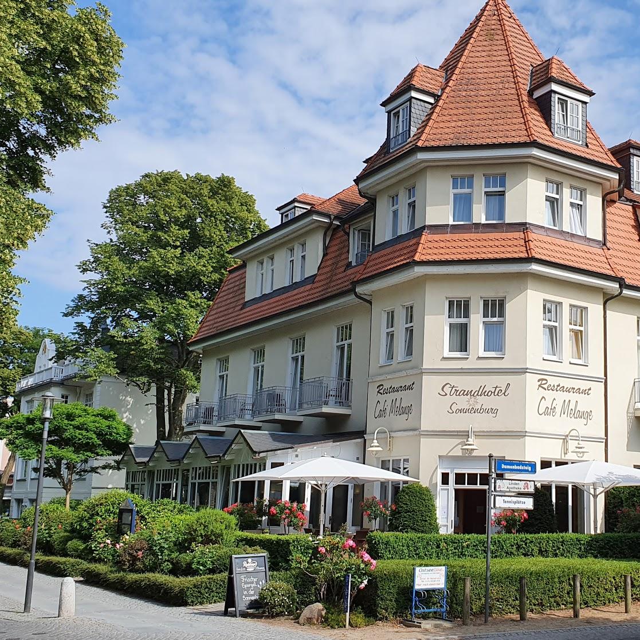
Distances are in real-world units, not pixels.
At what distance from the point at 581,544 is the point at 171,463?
1631 cm

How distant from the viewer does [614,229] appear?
24.2m

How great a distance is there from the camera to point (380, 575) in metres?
14.6

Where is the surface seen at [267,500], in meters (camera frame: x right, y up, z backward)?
(-1.43, -4.89, -22.53)

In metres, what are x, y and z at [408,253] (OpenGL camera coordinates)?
(2.37, 1.77, -22.22)

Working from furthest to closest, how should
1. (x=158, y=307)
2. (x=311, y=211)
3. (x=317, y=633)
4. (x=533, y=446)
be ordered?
(x=158, y=307) > (x=311, y=211) > (x=533, y=446) > (x=317, y=633)

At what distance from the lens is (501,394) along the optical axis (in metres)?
20.7

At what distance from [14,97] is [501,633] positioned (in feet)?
55.3

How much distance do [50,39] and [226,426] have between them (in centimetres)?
1429

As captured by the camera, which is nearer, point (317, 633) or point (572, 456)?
point (317, 633)

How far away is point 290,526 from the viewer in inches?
802

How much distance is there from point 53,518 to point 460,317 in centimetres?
1451

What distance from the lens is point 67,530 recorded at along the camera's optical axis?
24.9m

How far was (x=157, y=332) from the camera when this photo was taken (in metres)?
37.4

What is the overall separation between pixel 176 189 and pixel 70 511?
17.8m

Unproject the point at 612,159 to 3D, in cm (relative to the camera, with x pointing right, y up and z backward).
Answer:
(830, 456, -2364)

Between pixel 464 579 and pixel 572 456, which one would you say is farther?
pixel 572 456

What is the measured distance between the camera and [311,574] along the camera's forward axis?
50.5 ft

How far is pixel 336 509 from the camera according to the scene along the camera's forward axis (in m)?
24.0

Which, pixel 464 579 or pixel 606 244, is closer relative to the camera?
pixel 464 579

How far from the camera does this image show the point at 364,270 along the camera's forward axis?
79.2 ft

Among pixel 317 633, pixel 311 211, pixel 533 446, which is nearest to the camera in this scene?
pixel 317 633

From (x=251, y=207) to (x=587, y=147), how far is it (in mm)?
21444
